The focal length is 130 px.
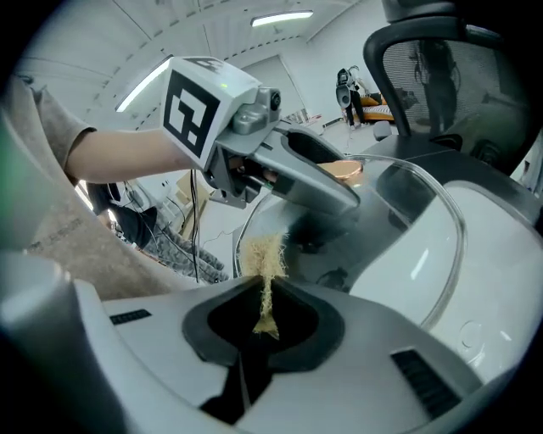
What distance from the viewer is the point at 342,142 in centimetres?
206.0

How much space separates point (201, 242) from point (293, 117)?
407.6 cm

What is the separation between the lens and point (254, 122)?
0.307ft

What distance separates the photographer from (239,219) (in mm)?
1855

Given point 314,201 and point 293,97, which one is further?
point 293,97

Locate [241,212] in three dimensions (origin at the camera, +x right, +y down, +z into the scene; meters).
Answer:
(-0.456, -0.030, 1.995)

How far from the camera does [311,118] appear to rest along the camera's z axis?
295.4 cm

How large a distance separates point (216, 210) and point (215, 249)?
120.2 cm

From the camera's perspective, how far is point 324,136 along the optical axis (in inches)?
108.49

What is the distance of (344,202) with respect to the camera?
0.10 m

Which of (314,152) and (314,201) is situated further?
(314,152)

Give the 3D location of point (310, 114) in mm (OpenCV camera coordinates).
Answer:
(1198, -2952, 3108)

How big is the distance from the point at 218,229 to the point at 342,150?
8.020 feet

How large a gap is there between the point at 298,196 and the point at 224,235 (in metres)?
1.82

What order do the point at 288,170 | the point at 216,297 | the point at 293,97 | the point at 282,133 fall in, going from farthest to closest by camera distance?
the point at 293,97 > the point at 282,133 > the point at 288,170 > the point at 216,297

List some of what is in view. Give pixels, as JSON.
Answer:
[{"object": "lid glass", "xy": [415, 228]}]

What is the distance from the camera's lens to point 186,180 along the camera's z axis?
332.0 centimetres

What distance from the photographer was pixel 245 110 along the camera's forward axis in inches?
3.62
